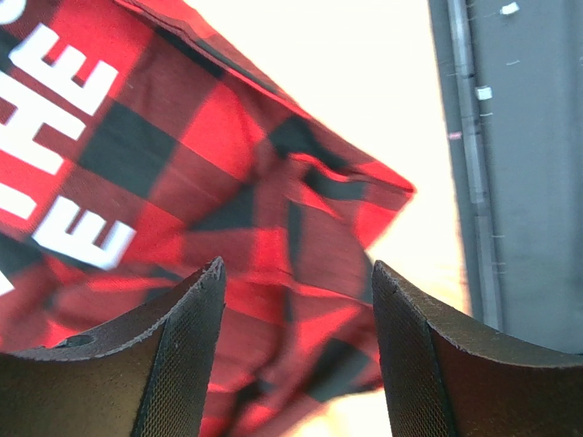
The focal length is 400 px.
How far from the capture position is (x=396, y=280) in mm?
121

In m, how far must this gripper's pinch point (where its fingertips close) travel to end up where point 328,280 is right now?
0.060

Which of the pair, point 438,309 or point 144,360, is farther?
point 438,309

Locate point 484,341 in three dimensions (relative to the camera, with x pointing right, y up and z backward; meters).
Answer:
(0.038, -0.024, -0.076)

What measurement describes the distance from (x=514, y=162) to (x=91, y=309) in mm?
256

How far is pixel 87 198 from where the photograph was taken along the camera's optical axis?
193 mm

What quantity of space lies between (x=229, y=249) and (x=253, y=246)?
0.013 metres

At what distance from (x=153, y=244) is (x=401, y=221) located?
146 millimetres

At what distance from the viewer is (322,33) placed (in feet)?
0.674

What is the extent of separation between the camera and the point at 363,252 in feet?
0.695

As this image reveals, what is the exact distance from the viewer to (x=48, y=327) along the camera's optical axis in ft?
0.693

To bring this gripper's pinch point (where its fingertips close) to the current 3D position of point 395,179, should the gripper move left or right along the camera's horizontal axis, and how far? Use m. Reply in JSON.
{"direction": "right", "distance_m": 0.051}

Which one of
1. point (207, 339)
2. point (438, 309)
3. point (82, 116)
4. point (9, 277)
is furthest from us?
point (9, 277)

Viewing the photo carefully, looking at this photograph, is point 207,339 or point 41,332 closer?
point 207,339

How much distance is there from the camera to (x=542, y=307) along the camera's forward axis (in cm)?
27.2

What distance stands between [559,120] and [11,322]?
1.096 feet

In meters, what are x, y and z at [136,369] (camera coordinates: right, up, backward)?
(-0.027, -0.026, -0.068)

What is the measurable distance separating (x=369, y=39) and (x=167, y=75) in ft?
0.350

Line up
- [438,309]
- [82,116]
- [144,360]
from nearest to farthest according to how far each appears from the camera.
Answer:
[144,360]
[438,309]
[82,116]

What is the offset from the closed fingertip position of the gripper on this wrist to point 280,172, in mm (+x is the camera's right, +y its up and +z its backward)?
(-8, 44, -55)

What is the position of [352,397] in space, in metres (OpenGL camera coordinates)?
(0.044, -0.129, -0.279)

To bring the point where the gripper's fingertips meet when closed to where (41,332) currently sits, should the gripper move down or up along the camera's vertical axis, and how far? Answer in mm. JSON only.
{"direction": "down", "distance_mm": 41}

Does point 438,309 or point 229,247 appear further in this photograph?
point 229,247

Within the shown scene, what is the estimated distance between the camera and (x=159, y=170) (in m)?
0.206

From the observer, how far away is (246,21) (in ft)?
0.654

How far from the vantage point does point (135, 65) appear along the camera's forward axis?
0.193 meters

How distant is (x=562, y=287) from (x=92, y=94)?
314 millimetres
